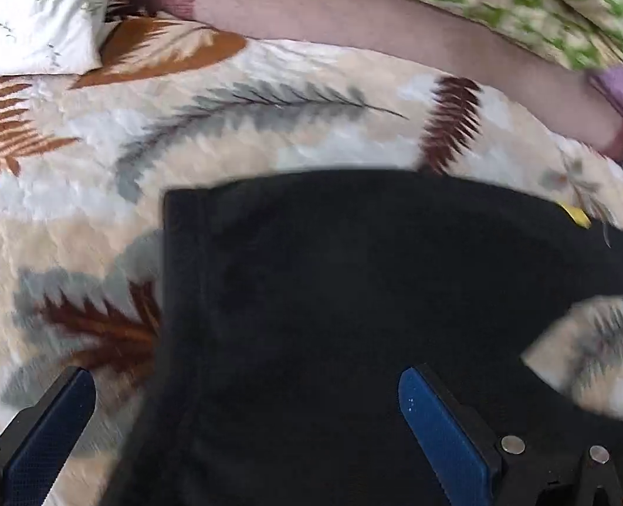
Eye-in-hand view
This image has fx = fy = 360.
Input: Please estimate how far point <362, 367> lies from point <359, 175>. Report lengths in inches.
Output: About 5.0 inches
Input: Please estimate how far point <237, 423> lies from point <255, 427>. Report lengths in inches.
Output: About 0.4 inches
Input: Please estimate how far point <515, 381> lies from point <214, 345>. Report lengths in inches.
Output: About 7.6 inches
Input: closer one? point <515, 381> / point <237, 423>
Output: Point <237, 423>
Input: Where along the depth axis is point <359, 175>, counting from the camera (inches)?
Output: About 9.5 inches
Input: please estimate depth for point <362, 367>
Report lengths in inches.
Output: About 7.3 inches
Input: In this picture, how far from the camera is point <366, 486> (inches)?
Output: About 6.2 inches
